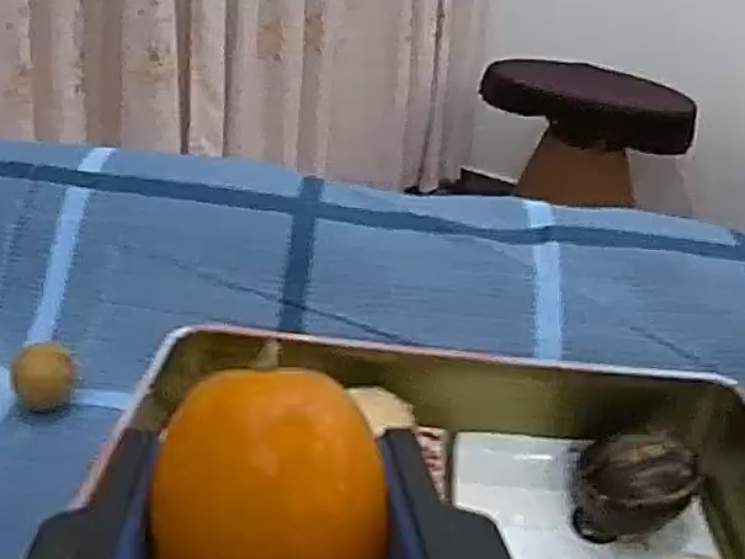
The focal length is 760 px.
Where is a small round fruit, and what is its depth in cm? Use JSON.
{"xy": [267, 494], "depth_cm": 9.5}
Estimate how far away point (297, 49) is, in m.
1.741
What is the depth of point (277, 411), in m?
0.100
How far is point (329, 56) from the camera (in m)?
1.873
